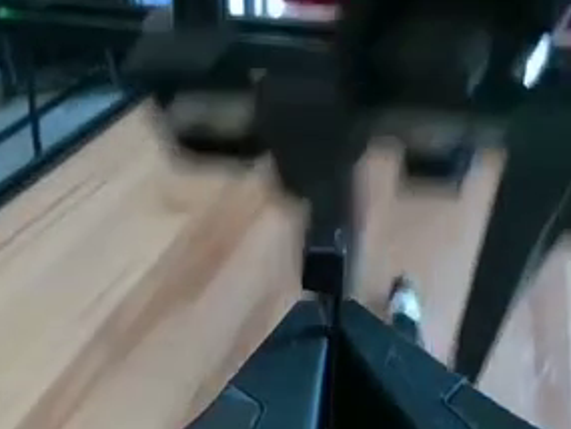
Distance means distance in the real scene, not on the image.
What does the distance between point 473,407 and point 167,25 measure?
0.151m

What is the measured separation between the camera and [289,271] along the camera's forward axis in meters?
0.287

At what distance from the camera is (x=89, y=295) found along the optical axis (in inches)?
10.67

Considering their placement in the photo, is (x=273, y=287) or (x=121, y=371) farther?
(x=273, y=287)

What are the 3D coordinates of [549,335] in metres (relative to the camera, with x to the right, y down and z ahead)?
(0.102, 0.047, 0.254)

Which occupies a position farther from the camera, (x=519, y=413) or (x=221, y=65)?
(x=519, y=413)

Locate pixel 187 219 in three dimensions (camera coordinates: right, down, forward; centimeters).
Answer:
(-4.9, 0.3, 32.4)

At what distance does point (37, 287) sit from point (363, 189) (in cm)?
17.2

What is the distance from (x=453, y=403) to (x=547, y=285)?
0.230 meters

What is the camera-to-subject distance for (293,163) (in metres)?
0.176

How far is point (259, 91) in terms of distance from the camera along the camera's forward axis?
0.574 feet

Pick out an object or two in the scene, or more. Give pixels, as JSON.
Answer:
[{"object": "ziptie", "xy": [327, 269]}]

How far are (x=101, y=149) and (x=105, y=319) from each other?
0.521 ft

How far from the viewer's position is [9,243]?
0.995ft

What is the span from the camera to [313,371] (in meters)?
0.077

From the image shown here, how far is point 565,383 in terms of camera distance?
0.762 feet

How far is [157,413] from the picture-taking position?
0.713 ft

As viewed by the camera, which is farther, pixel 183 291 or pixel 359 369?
pixel 183 291
